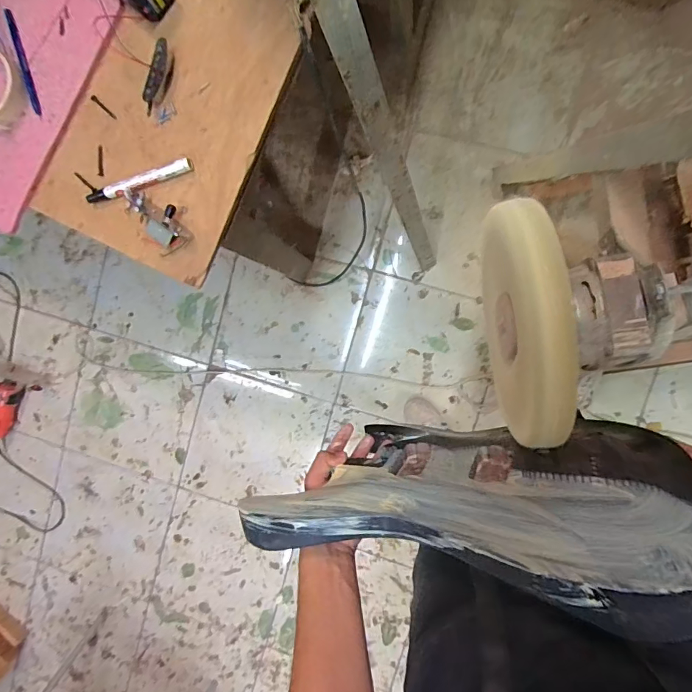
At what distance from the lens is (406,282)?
47.69 inches

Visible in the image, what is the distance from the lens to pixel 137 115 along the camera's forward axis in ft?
1.80

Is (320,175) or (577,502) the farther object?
(320,175)

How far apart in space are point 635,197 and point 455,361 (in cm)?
70.5

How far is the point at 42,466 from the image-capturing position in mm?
1403

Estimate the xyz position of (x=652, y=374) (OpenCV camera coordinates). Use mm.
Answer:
(792, 75, 1123)

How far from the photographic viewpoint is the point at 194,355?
1.31 m

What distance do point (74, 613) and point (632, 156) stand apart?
1873 millimetres

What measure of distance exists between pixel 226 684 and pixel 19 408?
1.08 metres

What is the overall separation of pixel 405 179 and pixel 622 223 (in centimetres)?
36.9

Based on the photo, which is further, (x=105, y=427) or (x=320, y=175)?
(x=105, y=427)

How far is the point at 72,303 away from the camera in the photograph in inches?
52.30

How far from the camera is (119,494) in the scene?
1.35 m

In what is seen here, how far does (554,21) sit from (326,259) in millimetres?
831

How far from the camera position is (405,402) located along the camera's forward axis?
48.48 inches

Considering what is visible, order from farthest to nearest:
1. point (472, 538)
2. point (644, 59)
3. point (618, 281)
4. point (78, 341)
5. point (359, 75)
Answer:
point (78, 341), point (644, 59), point (359, 75), point (618, 281), point (472, 538)

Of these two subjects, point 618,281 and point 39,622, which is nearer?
point 618,281

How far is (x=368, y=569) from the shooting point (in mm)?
1266

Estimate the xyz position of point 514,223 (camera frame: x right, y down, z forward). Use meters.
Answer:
(0.156, -0.114, 0.403)

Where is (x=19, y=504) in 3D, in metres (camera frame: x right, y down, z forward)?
(-1.087, 0.526, 1.443)

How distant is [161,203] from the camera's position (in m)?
0.55

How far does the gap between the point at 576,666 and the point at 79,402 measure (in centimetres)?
143.0

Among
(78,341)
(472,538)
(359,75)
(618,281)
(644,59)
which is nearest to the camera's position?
(472,538)
